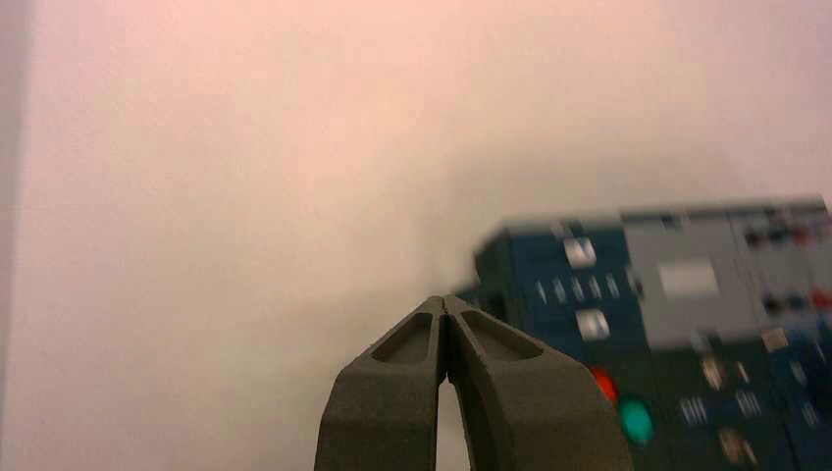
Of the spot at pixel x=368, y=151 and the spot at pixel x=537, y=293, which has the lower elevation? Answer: It's the spot at pixel x=368, y=151.
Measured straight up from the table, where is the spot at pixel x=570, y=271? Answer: It's 8.8 centimetres up.
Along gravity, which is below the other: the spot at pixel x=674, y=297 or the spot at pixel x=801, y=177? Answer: The spot at pixel x=801, y=177 is lower.
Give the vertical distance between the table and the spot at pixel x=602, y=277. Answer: Its height is 8.8 centimetres.
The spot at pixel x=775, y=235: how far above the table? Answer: Its height is 8.7 centimetres.
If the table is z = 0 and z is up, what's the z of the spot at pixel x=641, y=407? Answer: It's 8.8 centimetres up.
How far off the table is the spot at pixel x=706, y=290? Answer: Its height is 8.6 centimetres.
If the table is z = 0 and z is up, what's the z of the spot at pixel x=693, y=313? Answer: Its height is 8.7 centimetres.
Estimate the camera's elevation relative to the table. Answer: It's 40.6 centimetres up.
